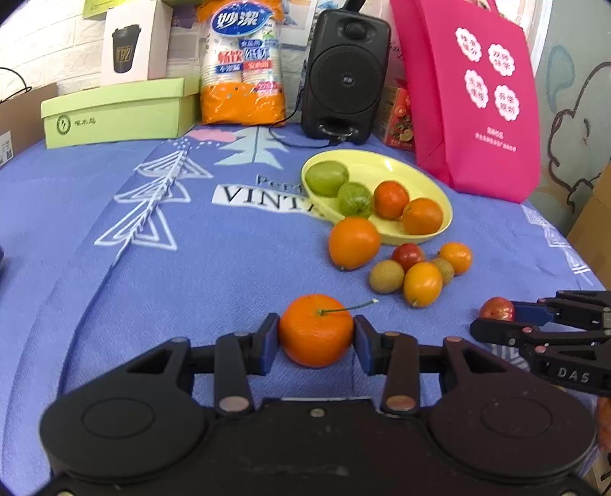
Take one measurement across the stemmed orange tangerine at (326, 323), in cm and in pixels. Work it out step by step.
Actual size ≈ 3.7 cm
Opposite edges: (322, 367), (329, 296)
Size in the image = √((329 − 322)² + (367 − 296)²) = 71 px
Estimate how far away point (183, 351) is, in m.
0.084
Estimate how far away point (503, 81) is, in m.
0.387
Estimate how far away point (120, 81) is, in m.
0.316
